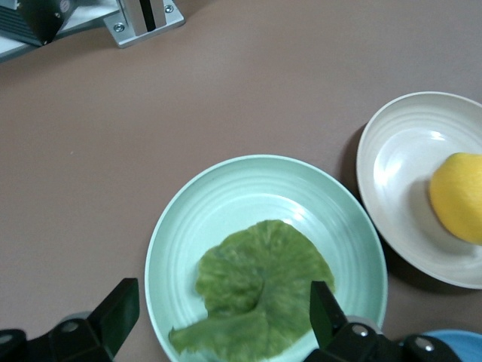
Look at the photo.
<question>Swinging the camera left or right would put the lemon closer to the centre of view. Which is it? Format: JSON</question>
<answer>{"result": "right"}</answer>
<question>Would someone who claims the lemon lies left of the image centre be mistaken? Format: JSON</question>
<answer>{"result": "yes"}</answer>
